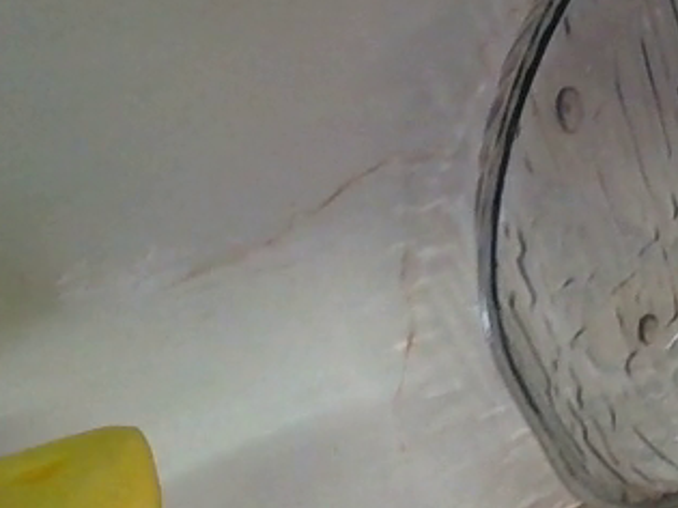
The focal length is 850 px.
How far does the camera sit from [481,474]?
0.17 meters

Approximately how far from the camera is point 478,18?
0.402 feet

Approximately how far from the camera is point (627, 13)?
137 mm

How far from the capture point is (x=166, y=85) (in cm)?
10.5

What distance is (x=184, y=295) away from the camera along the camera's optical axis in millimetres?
120

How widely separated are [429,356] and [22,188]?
0.07m

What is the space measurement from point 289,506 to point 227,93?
0.07 meters

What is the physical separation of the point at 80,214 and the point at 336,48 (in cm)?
3.9

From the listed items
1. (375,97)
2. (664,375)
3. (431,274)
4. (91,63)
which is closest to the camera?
(91,63)

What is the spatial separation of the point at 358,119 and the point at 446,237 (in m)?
0.03

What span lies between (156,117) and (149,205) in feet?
0.04

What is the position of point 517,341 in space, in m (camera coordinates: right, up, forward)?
(0.034, -0.016, 0.160)

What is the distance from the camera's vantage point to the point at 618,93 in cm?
14.5

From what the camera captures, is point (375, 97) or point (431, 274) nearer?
point (375, 97)

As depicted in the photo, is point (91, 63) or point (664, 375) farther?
point (664, 375)

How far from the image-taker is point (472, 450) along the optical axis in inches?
6.60

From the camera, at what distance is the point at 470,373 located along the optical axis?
0.16 metres

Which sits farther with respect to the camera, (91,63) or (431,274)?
(431,274)

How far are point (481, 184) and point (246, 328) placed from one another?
4.4cm

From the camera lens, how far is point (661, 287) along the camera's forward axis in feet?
0.58

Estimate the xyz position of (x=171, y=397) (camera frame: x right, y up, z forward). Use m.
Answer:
(-0.023, -0.020, 0.126)

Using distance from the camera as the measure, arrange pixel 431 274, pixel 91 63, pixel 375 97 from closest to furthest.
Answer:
pixel 91 63 → pixel 375 97 → pixel 431 274

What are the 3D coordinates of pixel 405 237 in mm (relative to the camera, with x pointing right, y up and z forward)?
(11, 3, 135)
